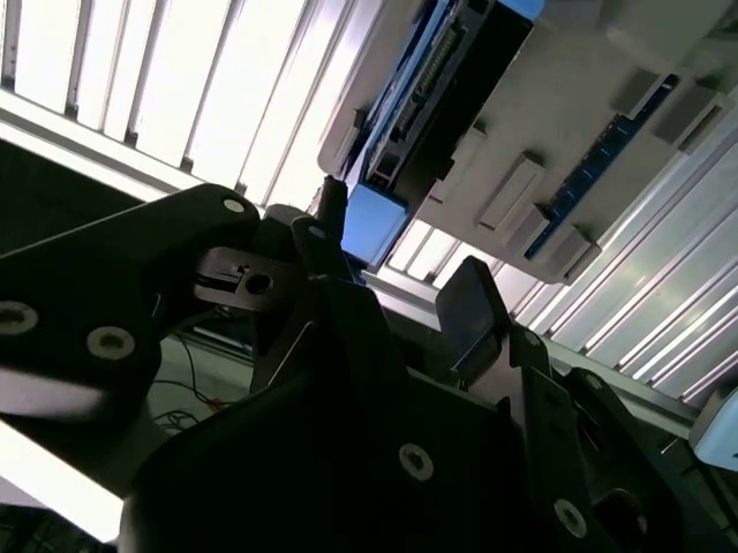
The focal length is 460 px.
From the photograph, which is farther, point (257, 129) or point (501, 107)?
point (257, 129)

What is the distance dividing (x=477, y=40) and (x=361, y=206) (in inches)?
2.49

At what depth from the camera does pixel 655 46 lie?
14.2cm

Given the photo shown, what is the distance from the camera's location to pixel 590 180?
28.3 cm

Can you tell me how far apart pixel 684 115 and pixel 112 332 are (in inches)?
12.70

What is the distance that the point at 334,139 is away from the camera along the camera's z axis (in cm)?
29.8

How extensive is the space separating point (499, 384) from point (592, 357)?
0.346 meters

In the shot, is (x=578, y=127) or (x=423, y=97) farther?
(x=578, y=127)

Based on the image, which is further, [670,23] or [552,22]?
[552,22]

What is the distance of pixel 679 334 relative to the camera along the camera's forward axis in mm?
383

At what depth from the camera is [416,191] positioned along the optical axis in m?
0.161

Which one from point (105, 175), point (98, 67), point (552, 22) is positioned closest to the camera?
point (552, 22)

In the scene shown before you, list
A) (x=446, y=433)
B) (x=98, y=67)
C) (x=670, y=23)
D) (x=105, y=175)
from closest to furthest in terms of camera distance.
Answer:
(x=446, y=433) → (x=670, y=23) → (x=98, y=67) → (x=105, y=175)

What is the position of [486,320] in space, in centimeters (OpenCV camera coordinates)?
(3.1, 1.2, 12.1)

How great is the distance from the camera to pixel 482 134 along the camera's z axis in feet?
0.929

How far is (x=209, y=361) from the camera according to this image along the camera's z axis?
4.380ft

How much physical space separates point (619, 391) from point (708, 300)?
114 mm

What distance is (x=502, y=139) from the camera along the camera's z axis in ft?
0.962

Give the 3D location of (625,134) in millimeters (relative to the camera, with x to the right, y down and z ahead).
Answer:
(154, -84, 270)

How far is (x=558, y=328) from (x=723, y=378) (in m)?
0.169

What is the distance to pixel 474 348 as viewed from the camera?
12.0cm

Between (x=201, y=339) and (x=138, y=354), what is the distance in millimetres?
1319

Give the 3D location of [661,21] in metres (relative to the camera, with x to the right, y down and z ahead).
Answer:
(0.090, -0.077, 0.138)
